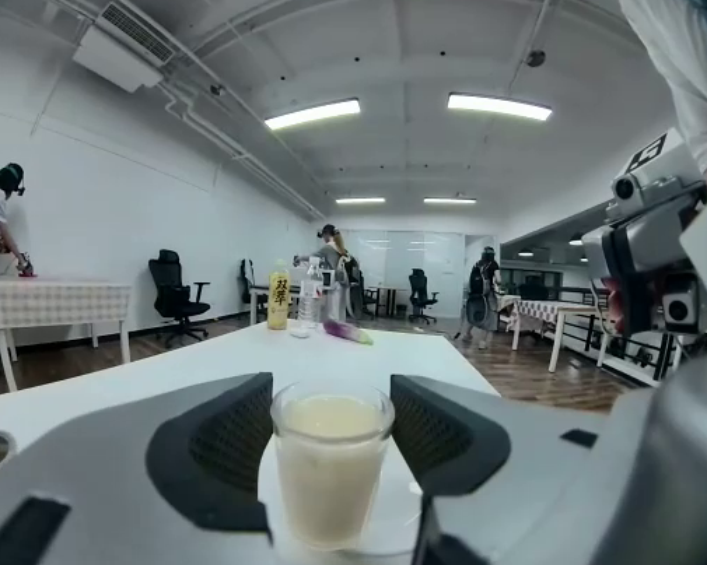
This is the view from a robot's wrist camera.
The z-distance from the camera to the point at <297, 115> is 2.05 meters.
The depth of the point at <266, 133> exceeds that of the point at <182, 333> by 1.15 meters.
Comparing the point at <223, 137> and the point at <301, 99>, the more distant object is the point at <301, 99>.
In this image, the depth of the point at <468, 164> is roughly 4.25 meters.
